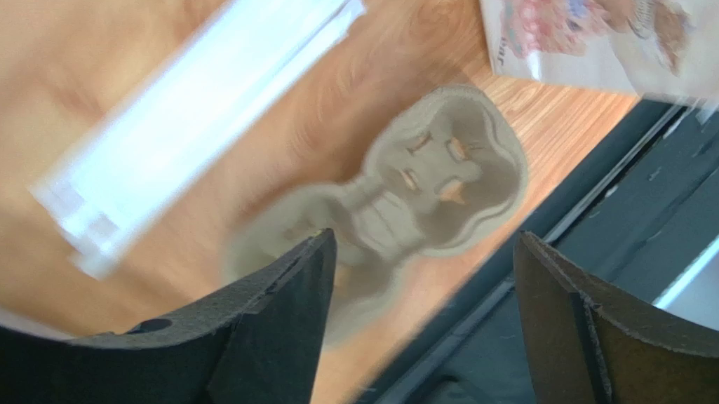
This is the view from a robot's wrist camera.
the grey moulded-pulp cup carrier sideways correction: 8 mm right.
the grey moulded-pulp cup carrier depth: 351 mm.
